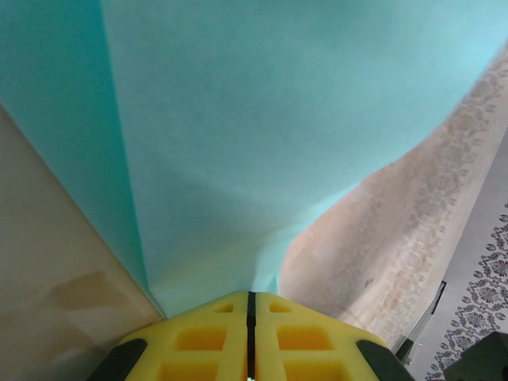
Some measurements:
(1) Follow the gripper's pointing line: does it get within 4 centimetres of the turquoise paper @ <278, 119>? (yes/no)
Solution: No
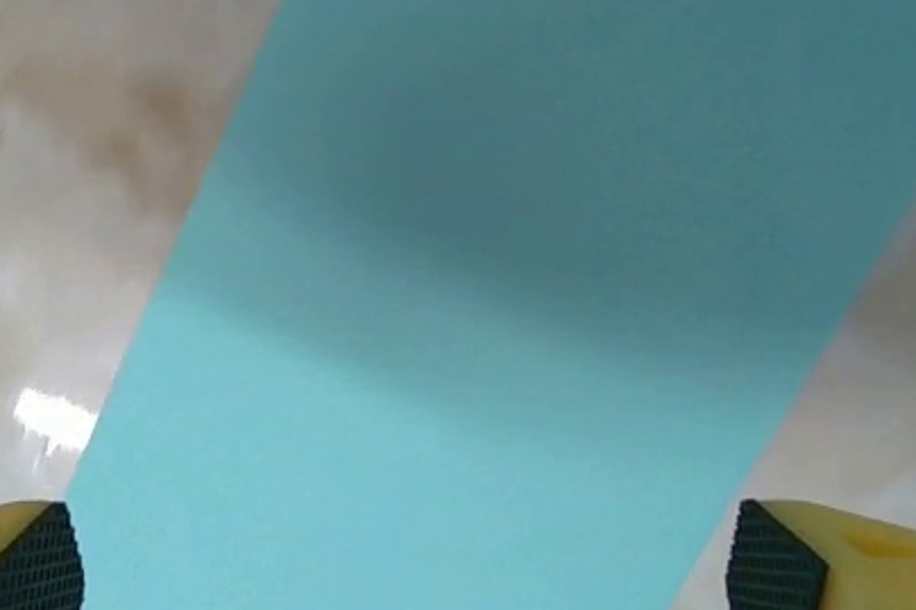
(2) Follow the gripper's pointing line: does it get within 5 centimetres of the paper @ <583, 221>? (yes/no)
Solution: Yes
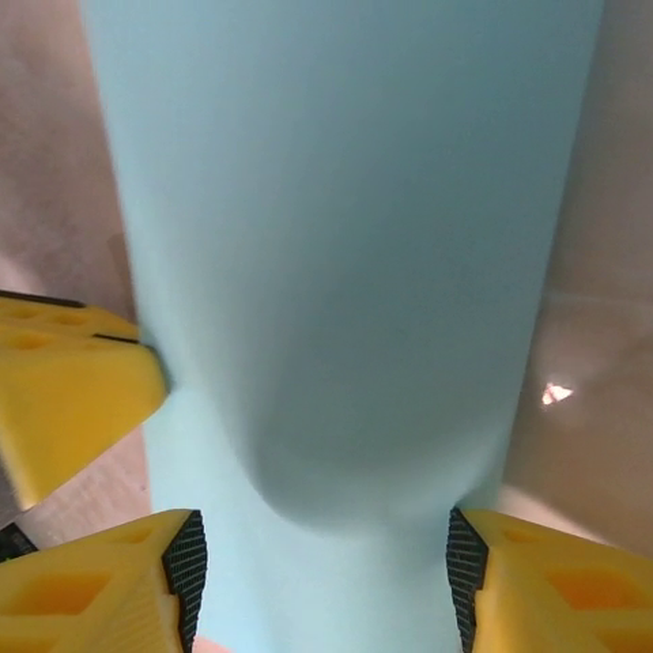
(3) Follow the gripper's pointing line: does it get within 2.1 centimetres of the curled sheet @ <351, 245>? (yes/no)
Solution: No
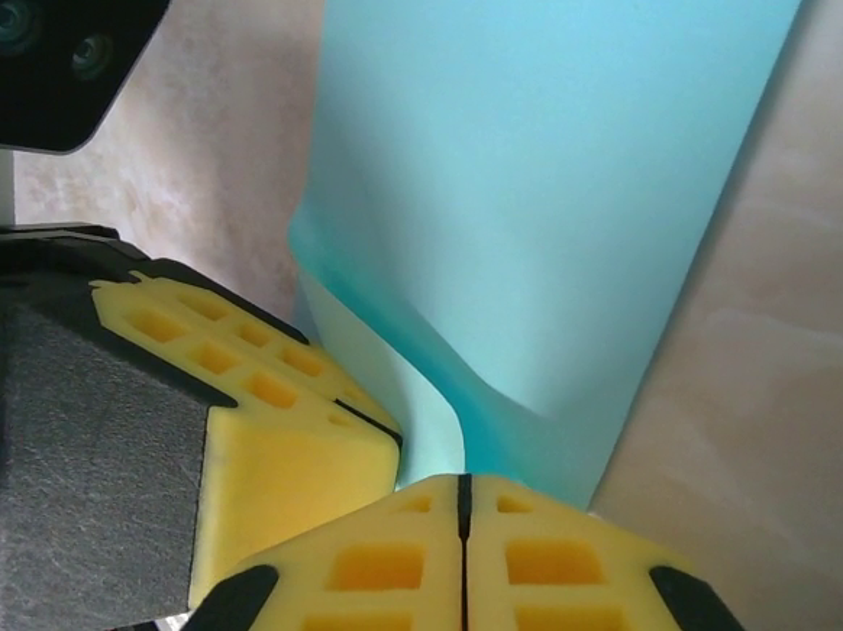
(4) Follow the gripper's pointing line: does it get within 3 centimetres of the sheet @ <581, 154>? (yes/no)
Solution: No
